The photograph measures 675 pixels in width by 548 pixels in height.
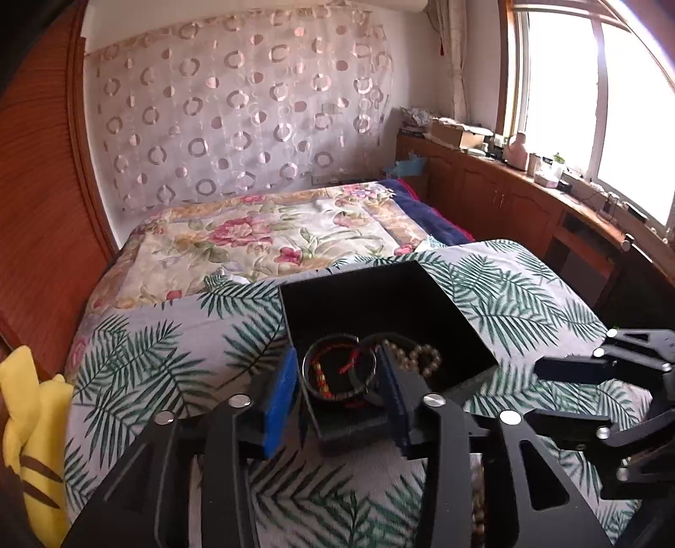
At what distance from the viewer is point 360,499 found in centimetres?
12.8

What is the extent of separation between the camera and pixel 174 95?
1.146 m

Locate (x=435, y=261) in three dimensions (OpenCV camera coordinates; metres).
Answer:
(0.131, -0.034, 0.328)

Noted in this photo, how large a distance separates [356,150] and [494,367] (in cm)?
206.7

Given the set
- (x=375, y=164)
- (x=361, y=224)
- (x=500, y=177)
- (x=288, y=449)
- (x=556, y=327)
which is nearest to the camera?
(x=288, y=449)

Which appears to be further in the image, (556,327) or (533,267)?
(533,267)

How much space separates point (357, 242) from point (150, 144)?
1.698m

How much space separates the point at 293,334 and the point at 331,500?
0.459 ft

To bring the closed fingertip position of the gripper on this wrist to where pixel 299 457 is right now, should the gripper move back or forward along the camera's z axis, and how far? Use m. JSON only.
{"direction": "forward", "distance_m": 0.022}

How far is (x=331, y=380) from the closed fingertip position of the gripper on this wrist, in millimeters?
77

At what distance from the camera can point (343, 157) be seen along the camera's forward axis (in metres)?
1.877

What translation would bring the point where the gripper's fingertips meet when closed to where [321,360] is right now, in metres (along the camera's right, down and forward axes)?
(-0.013, 0.027, 0.080)

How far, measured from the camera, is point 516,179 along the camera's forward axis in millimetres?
1039

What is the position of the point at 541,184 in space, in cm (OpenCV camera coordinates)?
(106.9, -53.9, 96.7)

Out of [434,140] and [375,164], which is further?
[375,164]

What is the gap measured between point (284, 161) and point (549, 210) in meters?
1.777

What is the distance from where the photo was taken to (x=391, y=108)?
5.639 ft

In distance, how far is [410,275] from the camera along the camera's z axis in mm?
230

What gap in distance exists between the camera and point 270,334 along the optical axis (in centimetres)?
23.7

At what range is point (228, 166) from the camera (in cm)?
164.6

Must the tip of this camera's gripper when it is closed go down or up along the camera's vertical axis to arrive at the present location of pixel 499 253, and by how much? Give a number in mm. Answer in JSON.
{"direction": "up", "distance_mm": 88}

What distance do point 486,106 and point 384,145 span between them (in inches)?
36.77

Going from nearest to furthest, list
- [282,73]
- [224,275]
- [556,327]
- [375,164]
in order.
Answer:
[556,327]
[224,275]
[282,73]
[375,164]

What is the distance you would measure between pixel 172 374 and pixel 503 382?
0.304 meters

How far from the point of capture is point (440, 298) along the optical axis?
20.2 cm

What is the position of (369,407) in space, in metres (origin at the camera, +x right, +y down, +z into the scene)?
(0.025, 0.091, 0.180)

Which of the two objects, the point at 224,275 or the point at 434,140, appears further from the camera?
the point at 434,140
